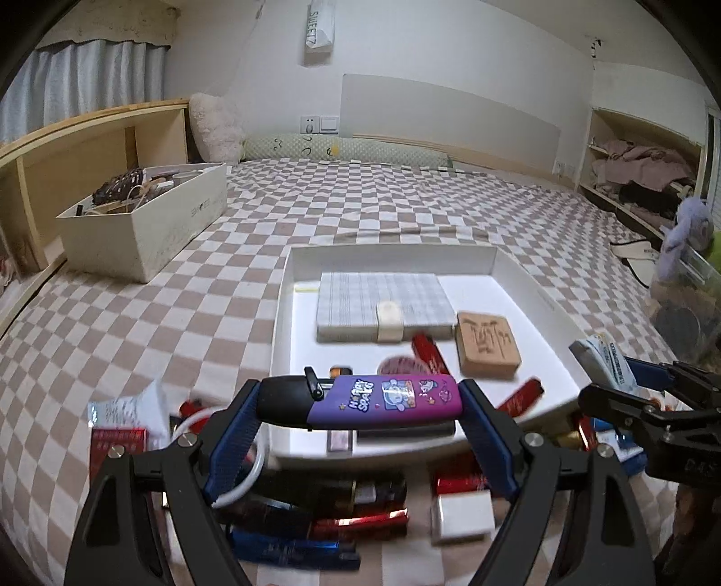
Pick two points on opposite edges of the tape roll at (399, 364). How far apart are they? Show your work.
Physical span: about 4.0 cm
Edge pixels: (379, 365), (426, 364)
Span in pixels = sqrt((426 - 379)^2 + (365 - 364)^2) = 47 px
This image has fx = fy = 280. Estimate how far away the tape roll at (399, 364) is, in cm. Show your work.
Depth = focal length * physical span / span in pixels = 280 * 4.0 / 47 = 23.8 cm
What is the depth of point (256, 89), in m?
0.884
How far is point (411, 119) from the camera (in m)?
1.020
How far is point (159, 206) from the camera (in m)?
0.318
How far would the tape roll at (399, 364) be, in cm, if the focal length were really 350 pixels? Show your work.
Depth = focal length * physical span / span in pixels = 350 * 4.0 / 47 = 29.8 cm
